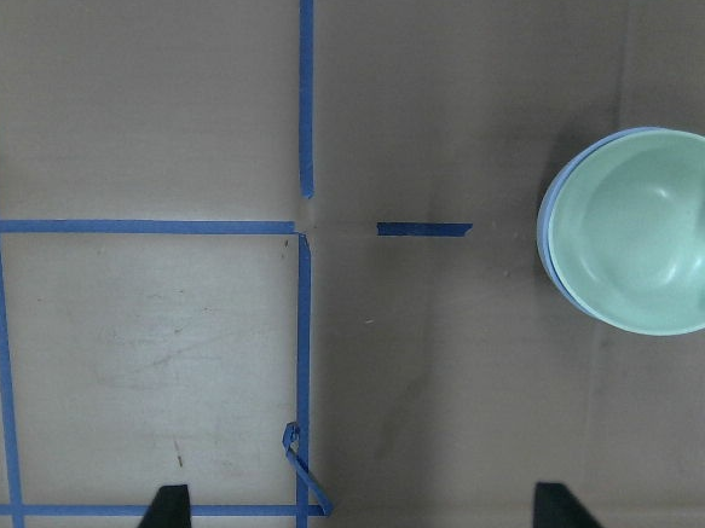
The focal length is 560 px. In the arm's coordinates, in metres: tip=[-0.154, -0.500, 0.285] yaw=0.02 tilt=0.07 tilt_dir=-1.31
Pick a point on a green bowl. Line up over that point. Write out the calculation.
Green bowl: at (628, 214)
Spot straight below the gripper: (330, 298)
Gap right in the picture ~ 0.229 m
Gap up in the picture ~ 0.064 m
Picture right, in the arm's axes = (cos(yaw), sin(yaw)) = (cos(0.02), sin(0.02)) = (1.000, 0.020)
Picture up, in the arm's axes = (-sin(yaw), cos(yaw)) = (-0.020, 1.000)
Move = gap right * picture right + gap up * picture up = 0.229 * (1.000, 0.020) + 0.064 * (-0.020, 1.000) = (0.228, 0.069) m
Goal = tip + move = (-0.154, -0.500) + (0.228, 0.069) = (0.074, -0.431) m
Length of the move = sqrt(0.228**2 + 0.069**2) = 0.238 m
Lined up before moving (within 0.02 m)? 0.238 >= 0.02, so no
